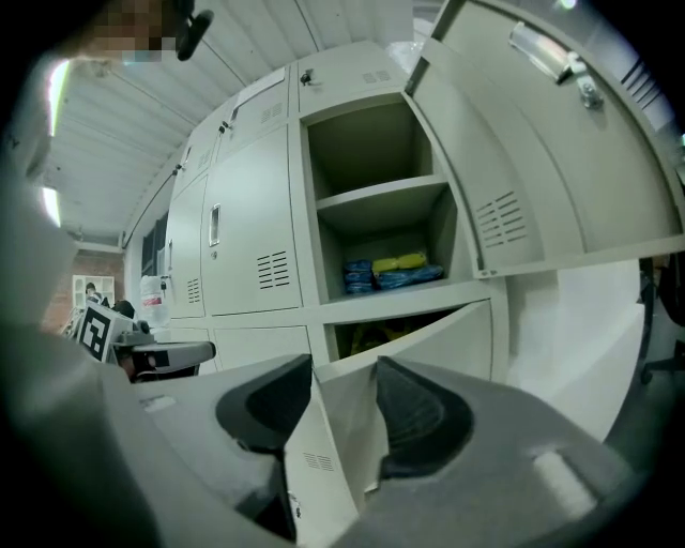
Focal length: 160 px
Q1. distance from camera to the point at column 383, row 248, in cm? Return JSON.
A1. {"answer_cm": 63.1}

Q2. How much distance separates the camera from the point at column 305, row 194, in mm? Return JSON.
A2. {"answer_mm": 272}

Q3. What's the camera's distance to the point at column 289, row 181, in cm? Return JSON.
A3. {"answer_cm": 28.3}

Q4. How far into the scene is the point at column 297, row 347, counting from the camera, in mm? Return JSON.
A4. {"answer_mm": 263}

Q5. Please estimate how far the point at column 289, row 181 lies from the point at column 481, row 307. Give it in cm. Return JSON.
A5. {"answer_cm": 38.9}

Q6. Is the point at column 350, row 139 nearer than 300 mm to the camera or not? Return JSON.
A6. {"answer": false}

